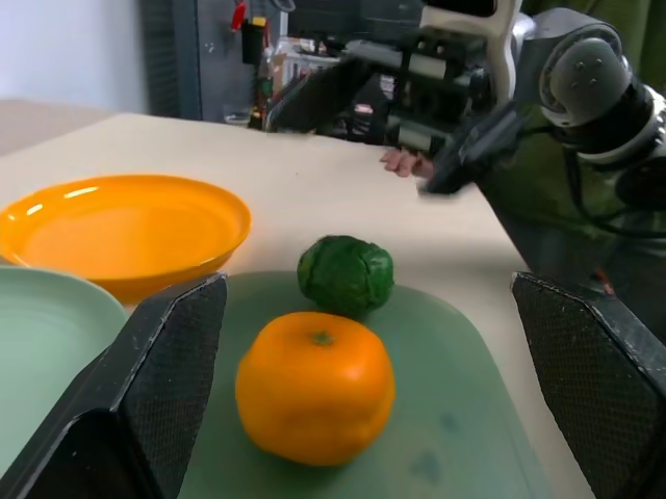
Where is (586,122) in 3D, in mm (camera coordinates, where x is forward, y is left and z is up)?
(275, -171, 88)

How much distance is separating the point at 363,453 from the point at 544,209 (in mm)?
746

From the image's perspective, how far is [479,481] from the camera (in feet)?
0.62

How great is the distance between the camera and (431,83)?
0.20 metres

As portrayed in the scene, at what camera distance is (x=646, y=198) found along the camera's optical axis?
0.985 ft

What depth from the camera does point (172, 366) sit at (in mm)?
69

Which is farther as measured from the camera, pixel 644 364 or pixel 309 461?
pixel 309 461

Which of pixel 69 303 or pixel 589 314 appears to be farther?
pixel 69 303

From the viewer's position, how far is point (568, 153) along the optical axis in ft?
1.24

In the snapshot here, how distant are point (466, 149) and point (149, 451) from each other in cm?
13.1

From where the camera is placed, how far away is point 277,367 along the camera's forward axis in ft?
0.55

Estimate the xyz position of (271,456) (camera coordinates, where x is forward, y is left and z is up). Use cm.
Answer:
(18.9, 2.9, -9.6)

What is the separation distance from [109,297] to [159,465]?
0.657 ft

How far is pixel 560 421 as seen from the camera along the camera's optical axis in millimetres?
81

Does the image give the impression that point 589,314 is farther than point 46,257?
No

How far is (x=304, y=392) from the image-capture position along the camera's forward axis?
16.1 centimetres

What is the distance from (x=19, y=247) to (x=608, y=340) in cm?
36.3

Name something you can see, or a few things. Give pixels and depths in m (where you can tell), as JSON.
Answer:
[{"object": "orange", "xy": [314, 385], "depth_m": 0.162}, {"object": "green ball", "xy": [346, 274], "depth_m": 0.255}, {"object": "yellow-orange plate", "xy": [125, 228]}]
